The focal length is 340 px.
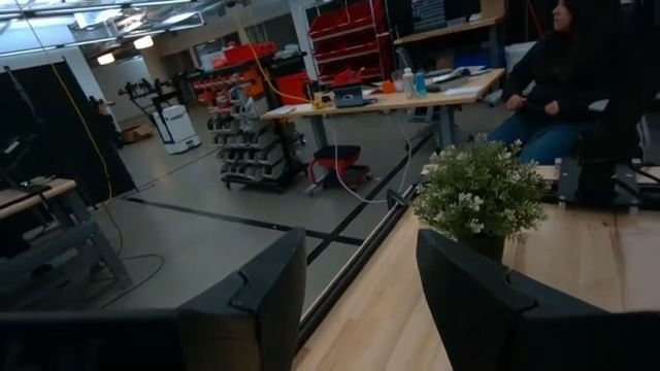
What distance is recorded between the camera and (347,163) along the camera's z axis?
3.243 metres

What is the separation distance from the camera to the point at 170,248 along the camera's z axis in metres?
2.975

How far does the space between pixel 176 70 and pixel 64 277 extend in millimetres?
4183

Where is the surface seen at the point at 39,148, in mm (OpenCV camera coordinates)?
(-3082, -420, 3479)

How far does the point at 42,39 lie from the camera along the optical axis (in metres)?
4.847

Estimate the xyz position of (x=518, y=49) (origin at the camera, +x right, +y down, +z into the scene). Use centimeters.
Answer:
(225.2, -168.2, 400.8)

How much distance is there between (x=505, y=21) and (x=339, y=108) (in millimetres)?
3060

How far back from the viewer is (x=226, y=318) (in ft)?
0.150

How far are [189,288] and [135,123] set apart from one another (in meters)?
4.669

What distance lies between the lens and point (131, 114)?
5787 millimetres

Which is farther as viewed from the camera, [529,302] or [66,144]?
[66,144]

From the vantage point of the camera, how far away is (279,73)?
3.334m

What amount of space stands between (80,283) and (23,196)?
914 mm

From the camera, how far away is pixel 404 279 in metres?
0.599

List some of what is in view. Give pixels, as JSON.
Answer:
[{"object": "person", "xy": [578, 62]}]

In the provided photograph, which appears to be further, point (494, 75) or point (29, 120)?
point (29, 120)

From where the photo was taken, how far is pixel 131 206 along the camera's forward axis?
423.3cm

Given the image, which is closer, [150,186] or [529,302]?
[529,302]
